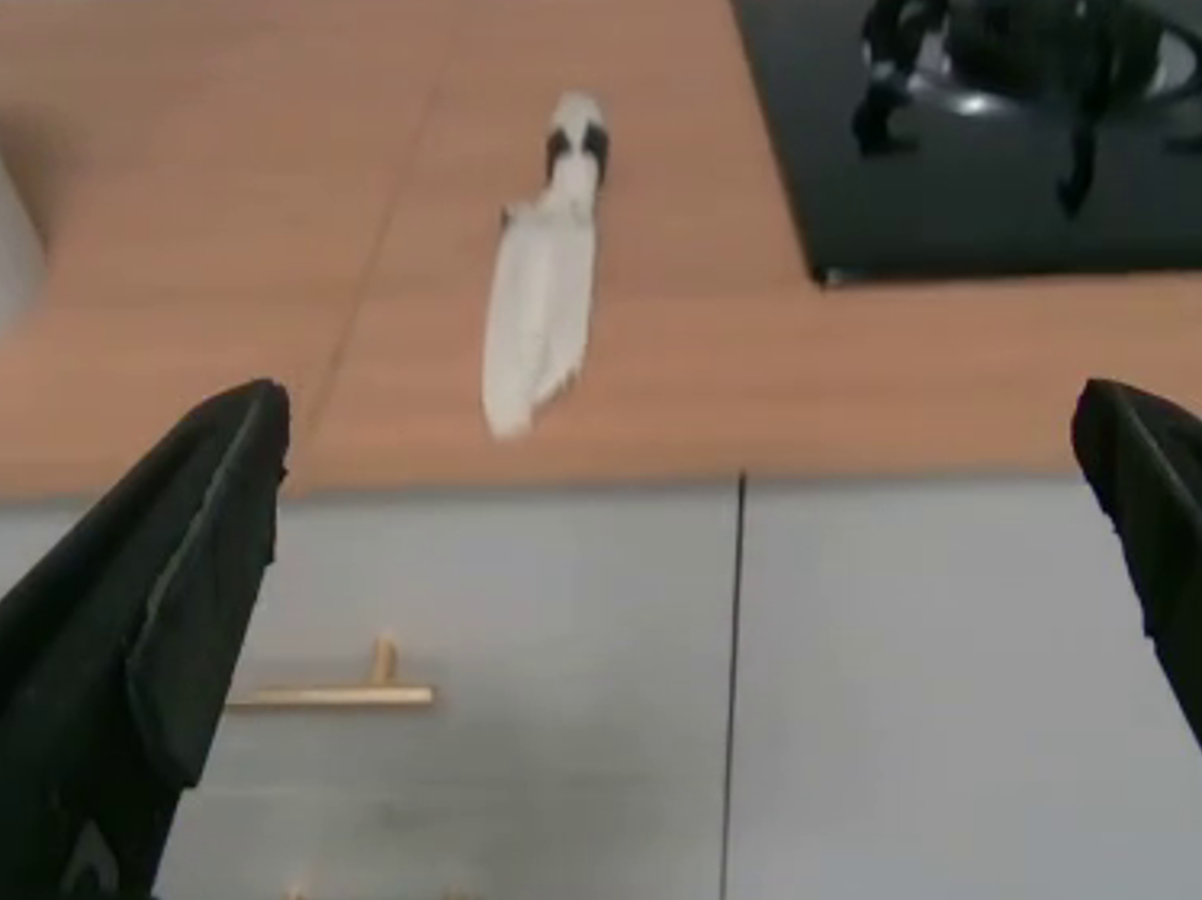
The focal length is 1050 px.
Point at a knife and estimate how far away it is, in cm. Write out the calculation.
Pixel: (544, 290)
Edge pixels: (496, 260), (595, 271)
Size in the image = √((595 - 496)² + (271 - 260)²) = 100 px
True size ≈ 4.2 cm
Distance = focal length · true size / size in the image = 1050 · 4.2 / 100 = 44.1 cm
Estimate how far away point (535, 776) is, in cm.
58.0
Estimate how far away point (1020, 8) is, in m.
0.60
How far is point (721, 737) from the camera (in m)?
0.55
